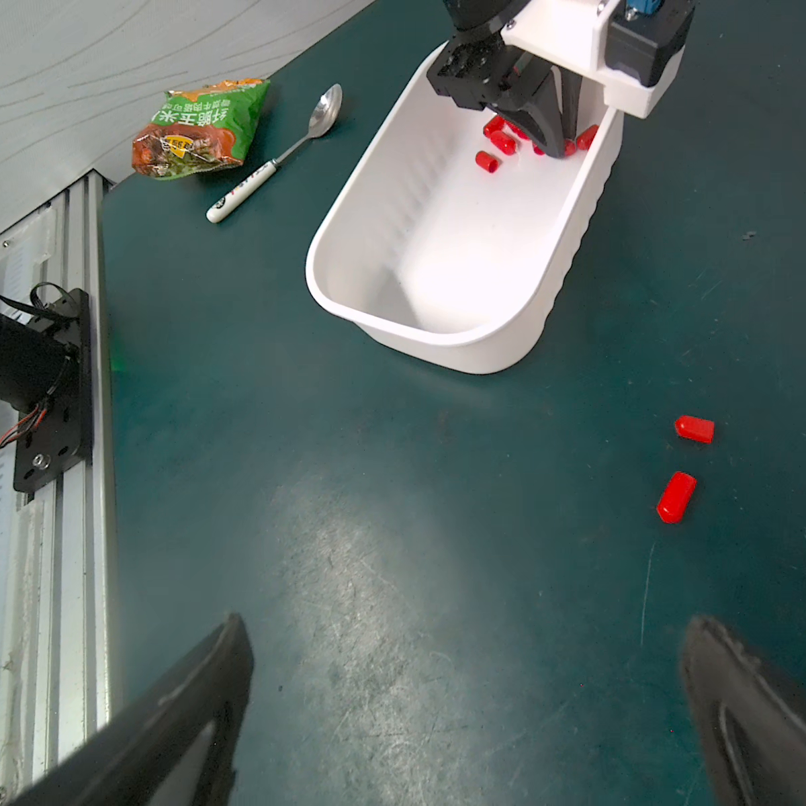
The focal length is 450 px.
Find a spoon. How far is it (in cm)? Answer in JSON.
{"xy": [324, 113], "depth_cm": 48.2}
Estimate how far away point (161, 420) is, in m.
0.382
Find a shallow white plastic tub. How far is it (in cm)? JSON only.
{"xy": [445, 244], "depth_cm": 36.7}
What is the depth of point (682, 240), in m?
0.312
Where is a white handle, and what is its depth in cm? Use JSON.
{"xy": [235, 197], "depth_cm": 46.9}
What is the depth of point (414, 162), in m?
0.370
